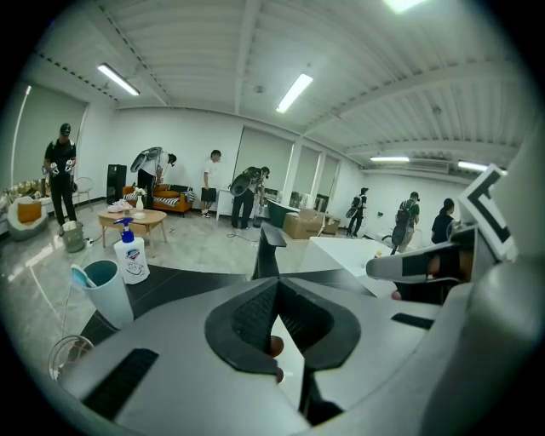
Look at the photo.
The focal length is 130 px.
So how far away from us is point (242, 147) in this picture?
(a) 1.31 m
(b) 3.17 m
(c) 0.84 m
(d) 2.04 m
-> b
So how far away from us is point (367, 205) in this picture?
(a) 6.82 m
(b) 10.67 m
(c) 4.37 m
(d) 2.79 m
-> c
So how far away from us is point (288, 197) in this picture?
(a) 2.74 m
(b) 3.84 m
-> b
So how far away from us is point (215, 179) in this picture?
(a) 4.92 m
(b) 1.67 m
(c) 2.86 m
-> c
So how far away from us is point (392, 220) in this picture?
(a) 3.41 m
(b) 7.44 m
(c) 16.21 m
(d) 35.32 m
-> a
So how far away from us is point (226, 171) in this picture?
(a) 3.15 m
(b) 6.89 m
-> a
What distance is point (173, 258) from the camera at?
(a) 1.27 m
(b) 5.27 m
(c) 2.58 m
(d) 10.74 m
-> a
